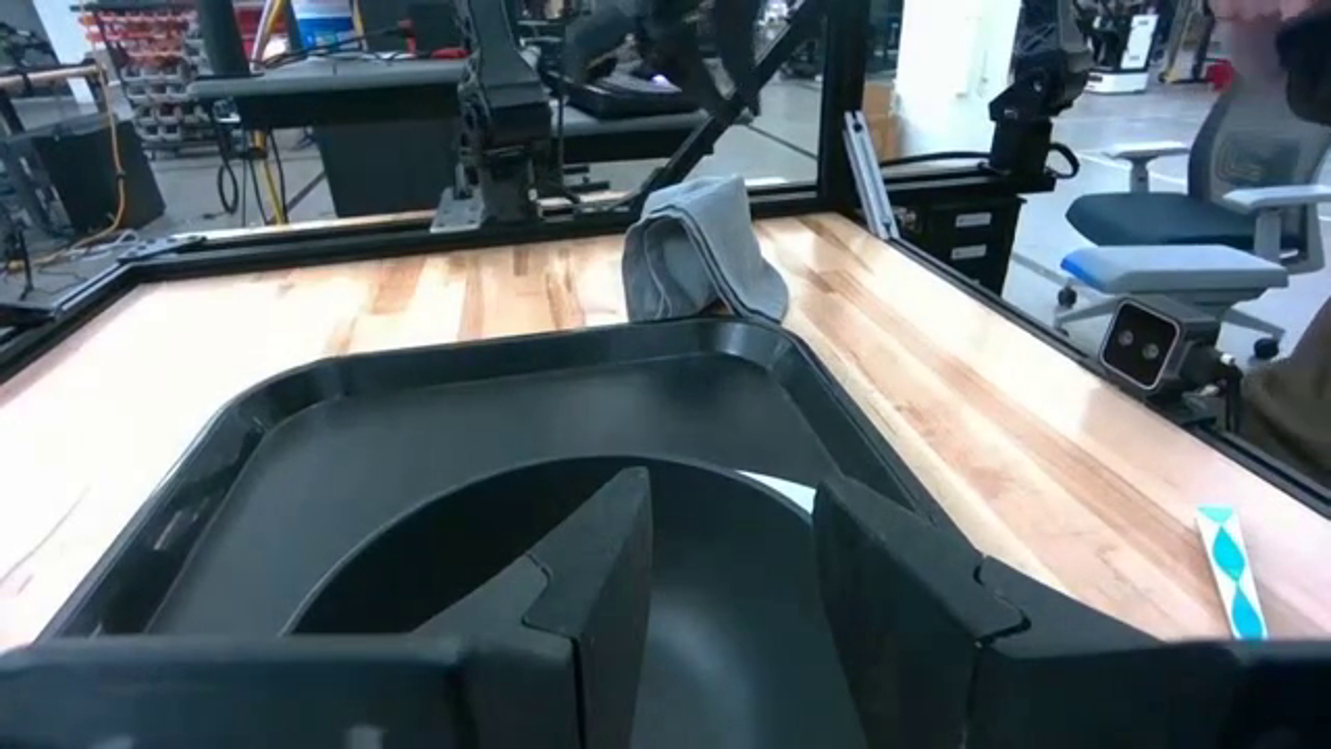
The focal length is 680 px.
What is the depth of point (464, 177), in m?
0.719
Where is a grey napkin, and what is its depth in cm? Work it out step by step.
Pixel: (695, 263)
Edges: (624, 249), (760, 249)
Size in pixels = 760 - 624 = 136 px
True size ~ 11.0 cm
Distance from the camera = focal length * true size / size in pixels = 680 * 11.0 / 136 = 55.0 cm
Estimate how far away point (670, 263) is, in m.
0.522
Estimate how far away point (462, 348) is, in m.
0.447
